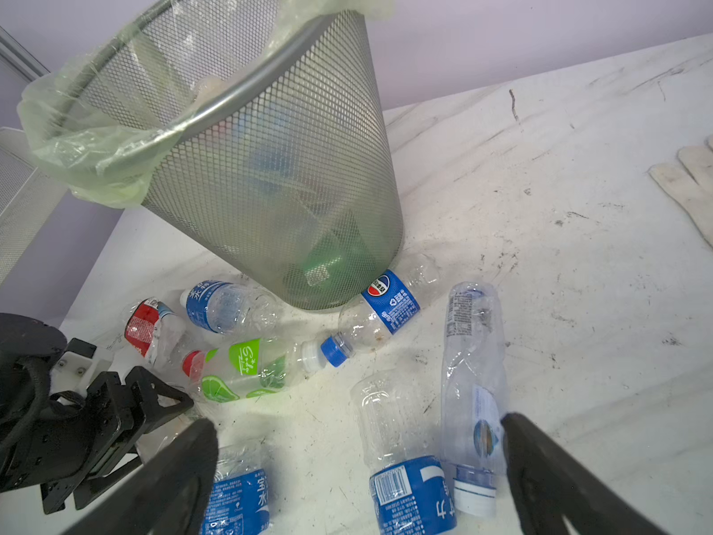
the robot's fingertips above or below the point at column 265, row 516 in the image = above
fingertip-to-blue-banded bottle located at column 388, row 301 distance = 228 mm
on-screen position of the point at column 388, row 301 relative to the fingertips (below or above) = above
